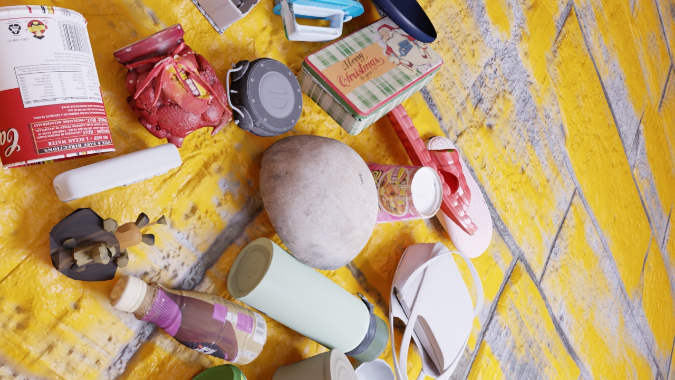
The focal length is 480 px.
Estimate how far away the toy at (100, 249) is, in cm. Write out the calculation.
Edges: (49, 233), (154, 243)
True size across the line of sight ≈ 9.8 cm
Size in pixels = √((154 − 49)² + (243 − 233)²) = 105 px
Distance = focal length × true size ÷ size in pixels = 480 × 9.8 ÷ 105 = 44.8 cm
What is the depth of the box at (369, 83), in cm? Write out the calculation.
Edges: (326, 113), (426, 42)
True size across the line of sight ≈ 16.8 cm
Size in pixels = √((426 − 326)² + (113 − 42)²) = 123 px
Distance = focal length × true size ÷ size in pixels = 480 × 16.8 ÷ 123 = 65.6 cm
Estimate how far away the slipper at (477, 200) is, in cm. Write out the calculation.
Edges: (427, 140), (483, 253)
True size across the line of sight ≈ 21.5 cm
Size in pixels = √((483 − 427)² + (253 − 140)²) = 126 px
Distance = focal length × true size ÷ size in pixels = 480 × 21.5 ÷ 126 = 81.9 cm
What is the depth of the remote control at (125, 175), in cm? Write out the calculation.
Edges: (55, 189), (179, 154)
True size across the line of sight ≈ 12.3 cm
Size in pixels = √((179 − 55)² + (189 − 154)²) = 129 px
Distance = focal length × true size ÷ size in pixels = 480 × 12.3 ÷ 129 = 45.8 cm
